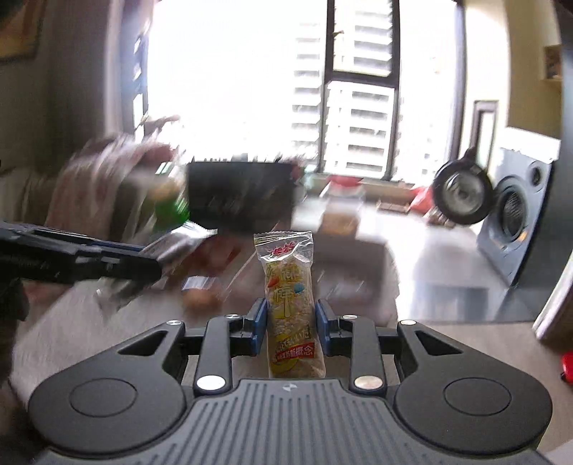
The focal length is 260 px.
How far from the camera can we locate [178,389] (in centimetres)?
5.1

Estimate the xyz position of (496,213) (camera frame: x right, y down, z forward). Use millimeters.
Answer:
(1464, -194, 1467)

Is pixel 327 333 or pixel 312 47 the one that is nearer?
pixel 327 333

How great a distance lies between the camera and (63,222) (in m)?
0.548

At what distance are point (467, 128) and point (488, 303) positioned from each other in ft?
5.595

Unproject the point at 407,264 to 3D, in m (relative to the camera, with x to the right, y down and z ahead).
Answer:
(0.727, 0.144, 1.534)

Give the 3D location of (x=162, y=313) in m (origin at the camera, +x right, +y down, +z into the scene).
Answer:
(-0.191, 0.109, 0.364)

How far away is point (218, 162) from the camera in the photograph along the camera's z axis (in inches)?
20.80

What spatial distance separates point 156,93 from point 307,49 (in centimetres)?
173.6

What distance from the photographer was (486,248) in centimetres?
157.0

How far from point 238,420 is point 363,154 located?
2710 mm

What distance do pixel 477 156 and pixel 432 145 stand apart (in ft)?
1.780

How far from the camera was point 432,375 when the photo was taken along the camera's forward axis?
54mm

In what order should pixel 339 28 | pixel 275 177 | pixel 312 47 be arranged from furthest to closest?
pixel 312 47, pixel 339 28, pixel 275 177

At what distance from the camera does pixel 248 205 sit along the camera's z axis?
55.0cm

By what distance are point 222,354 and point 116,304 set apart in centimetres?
12.4

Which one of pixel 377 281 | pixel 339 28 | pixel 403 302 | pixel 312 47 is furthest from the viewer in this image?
pixel 312 47

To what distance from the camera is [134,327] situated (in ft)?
1.084

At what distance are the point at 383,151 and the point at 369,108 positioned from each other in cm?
45.3

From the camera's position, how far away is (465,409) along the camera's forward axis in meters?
0.041

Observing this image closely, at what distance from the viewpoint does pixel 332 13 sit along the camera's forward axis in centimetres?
177.3

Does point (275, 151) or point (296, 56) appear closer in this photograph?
point (296, 56)

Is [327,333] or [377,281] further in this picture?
[377,281]
